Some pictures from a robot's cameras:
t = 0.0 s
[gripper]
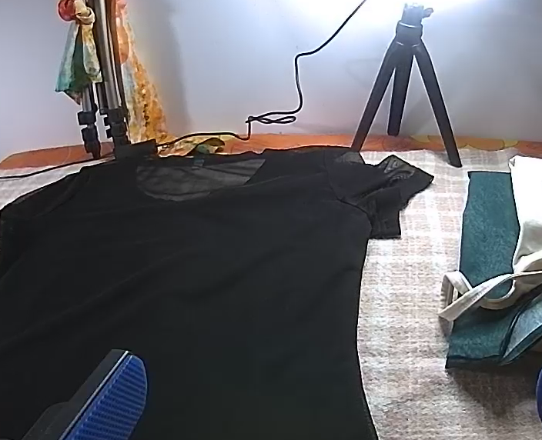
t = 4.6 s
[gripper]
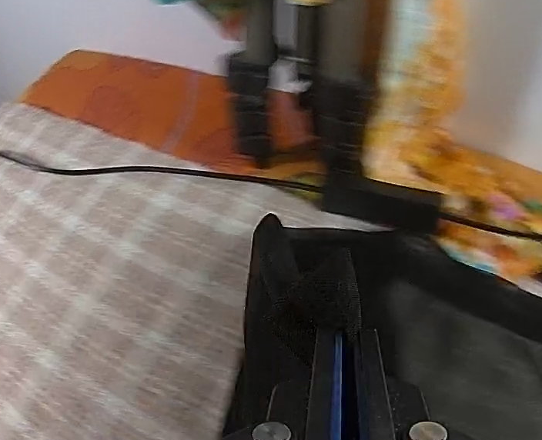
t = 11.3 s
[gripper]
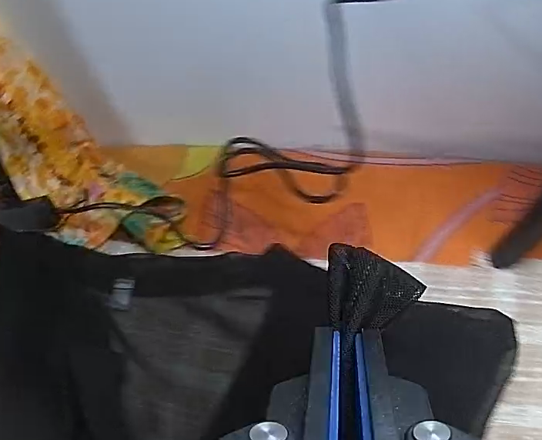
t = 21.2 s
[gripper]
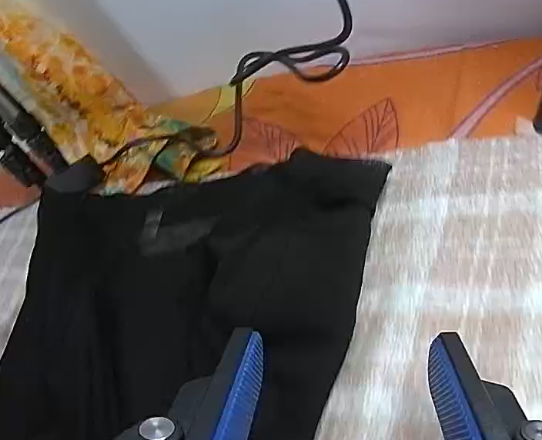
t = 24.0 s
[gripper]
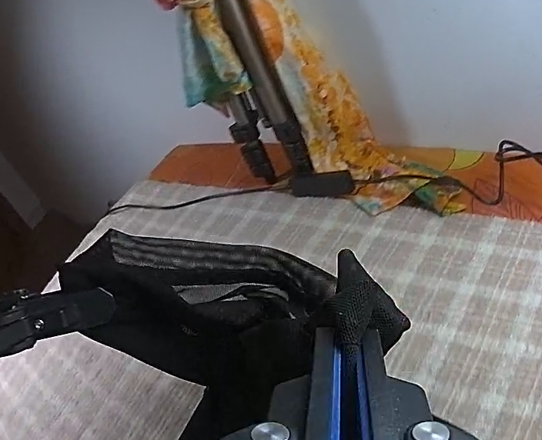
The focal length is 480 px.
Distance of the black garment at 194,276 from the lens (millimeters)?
approx. 218 millimeters
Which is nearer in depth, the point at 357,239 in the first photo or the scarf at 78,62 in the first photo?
the point at 357,239 in the first photo
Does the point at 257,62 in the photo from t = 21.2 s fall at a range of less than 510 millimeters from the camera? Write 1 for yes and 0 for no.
1
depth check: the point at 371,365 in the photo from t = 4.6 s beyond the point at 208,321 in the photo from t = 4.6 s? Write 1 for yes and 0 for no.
0
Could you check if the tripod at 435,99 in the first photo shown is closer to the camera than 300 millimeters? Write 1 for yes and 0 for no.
0
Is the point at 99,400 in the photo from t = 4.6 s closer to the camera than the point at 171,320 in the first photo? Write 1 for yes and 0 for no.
1
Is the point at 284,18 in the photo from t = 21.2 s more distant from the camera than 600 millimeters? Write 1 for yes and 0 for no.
0
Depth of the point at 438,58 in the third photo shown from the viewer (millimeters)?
approx. 207 millimeters
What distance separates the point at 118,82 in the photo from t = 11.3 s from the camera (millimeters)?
approx. 290 millimeters
